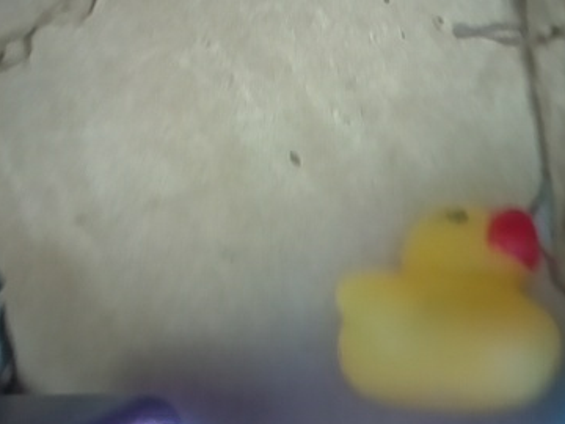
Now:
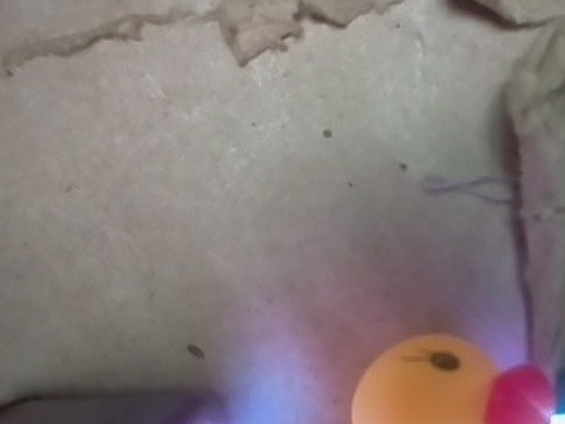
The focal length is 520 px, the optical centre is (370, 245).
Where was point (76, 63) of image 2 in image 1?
out of view
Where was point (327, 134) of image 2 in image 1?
out of view
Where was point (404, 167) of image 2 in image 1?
[441, 20]
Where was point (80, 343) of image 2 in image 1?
[216, 153]
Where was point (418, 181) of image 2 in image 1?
[451, 30]
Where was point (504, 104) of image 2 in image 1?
out of view
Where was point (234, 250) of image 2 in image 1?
[322, 83]
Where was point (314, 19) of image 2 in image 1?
out of view
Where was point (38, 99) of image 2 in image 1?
out of view
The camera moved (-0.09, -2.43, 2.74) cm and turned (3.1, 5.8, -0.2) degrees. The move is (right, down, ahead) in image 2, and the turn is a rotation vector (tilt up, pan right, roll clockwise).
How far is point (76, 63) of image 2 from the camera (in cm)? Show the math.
In image 1: out of view, so can't triangulate
Depth by eye ≈ 6.1 cm
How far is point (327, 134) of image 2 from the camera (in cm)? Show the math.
In image 1: out of view, so can't triangulate
Depth by eye ≈ 6.3 cm
